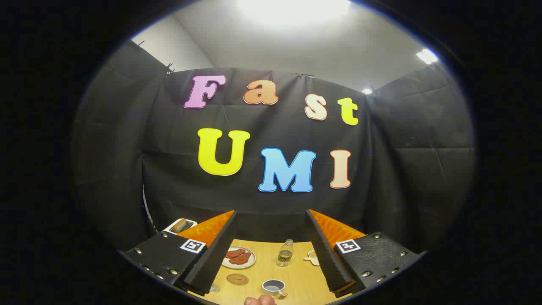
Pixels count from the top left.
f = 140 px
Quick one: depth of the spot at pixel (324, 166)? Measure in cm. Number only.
85.5
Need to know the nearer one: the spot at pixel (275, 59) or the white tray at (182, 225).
white tray at (182, 225)
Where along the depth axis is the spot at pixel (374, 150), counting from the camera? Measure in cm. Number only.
87.2
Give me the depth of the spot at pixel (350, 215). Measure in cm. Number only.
84.9
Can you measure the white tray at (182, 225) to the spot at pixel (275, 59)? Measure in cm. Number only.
257.9
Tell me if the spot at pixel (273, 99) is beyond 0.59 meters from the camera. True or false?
true
